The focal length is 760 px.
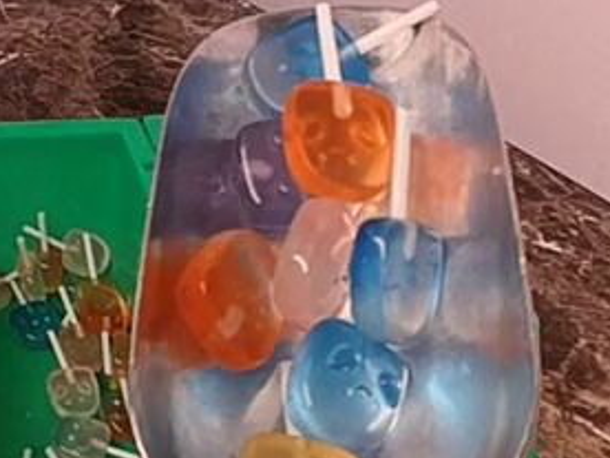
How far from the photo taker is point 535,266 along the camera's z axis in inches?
17.67

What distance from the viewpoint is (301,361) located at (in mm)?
103

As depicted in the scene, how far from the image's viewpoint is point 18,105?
19.45 inches

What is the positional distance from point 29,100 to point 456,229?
44.9cm

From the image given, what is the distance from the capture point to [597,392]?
0.373 meters

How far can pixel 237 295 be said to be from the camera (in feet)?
0.352

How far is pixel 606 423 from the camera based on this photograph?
357 millimetres

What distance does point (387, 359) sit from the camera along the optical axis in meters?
0.104

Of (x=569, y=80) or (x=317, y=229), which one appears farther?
(x=569, y=80)

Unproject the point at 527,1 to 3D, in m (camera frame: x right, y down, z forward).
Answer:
(0.167, -0.172, 0.538)

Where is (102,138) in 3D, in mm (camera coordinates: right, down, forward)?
(-83, -37, 302)

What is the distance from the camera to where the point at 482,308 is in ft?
0.357

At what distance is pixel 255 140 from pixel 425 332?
1.61 inches

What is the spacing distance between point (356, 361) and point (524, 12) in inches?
19.78

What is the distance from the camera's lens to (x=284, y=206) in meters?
0.115

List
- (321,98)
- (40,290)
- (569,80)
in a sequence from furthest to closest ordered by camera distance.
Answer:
(569,80), (40,290), (321,98)

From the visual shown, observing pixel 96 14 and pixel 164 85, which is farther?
pixel 96 14

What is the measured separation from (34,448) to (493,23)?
1.510ft

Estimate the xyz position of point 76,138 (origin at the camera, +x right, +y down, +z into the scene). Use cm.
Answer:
(-9.3, -3.7, 29.6)

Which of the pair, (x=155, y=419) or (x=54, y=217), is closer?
(x=155, y=419)

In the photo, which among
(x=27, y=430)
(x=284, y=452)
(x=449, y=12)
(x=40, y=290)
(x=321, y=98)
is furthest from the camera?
(x=449, y=12)

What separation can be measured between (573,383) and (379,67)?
29.6cm
